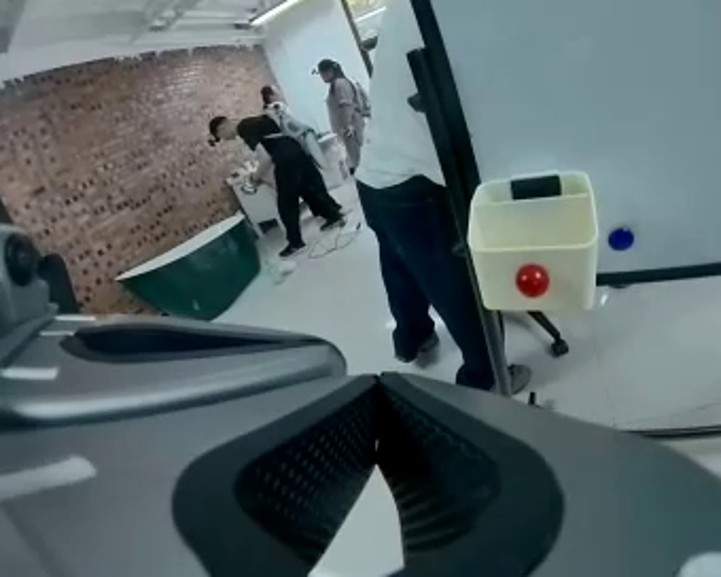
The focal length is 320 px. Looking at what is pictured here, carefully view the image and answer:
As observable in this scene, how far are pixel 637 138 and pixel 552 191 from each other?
11.1 centimetres

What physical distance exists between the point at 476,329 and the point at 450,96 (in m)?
0.690

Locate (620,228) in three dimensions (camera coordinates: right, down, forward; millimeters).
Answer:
(315, -60, 316)

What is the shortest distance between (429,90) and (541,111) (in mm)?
124

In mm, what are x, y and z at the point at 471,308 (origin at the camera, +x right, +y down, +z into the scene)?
(289, 58, 818)

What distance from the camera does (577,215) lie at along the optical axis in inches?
11.56

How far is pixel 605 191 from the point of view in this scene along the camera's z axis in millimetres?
297

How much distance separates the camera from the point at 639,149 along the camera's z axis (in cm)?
24.8

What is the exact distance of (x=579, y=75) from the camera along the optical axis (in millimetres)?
230

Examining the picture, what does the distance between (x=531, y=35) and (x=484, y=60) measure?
0.054 metres

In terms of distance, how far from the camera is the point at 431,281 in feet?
2.629

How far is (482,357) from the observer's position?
36.48 inches

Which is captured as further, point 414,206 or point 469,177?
point 414,206

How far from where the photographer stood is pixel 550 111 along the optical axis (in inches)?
10.52

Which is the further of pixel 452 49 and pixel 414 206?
pixel 414 206

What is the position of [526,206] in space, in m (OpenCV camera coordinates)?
(0.182, -0.084, 0.315)

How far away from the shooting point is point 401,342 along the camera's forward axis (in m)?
1.261

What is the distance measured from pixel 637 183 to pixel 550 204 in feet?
0.367

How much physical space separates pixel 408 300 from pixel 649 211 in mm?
844

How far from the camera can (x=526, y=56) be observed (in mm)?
239
